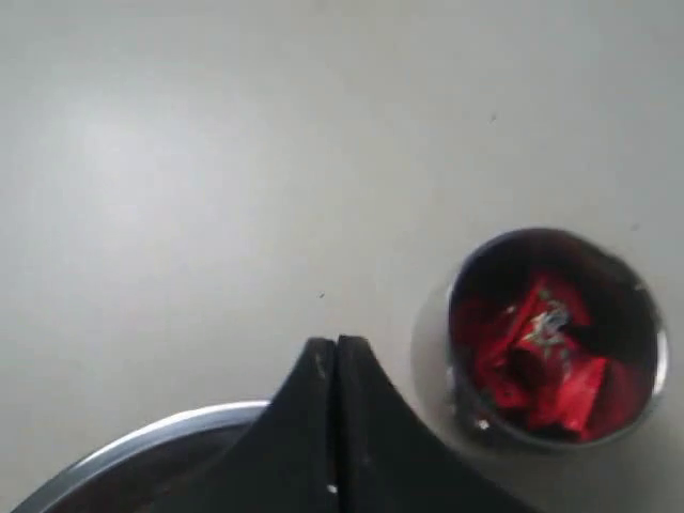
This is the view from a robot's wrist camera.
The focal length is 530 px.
Give me the depth of the point at column 654, row 212. -> 10.0 in
Which is farther away in this picture, the point at column 649, row 450 or the point at column 556, row 160? -> the point at column 556, row 160
Looking at this photo, what's the depth of the point at column 395, row 144? -> 10.6 in
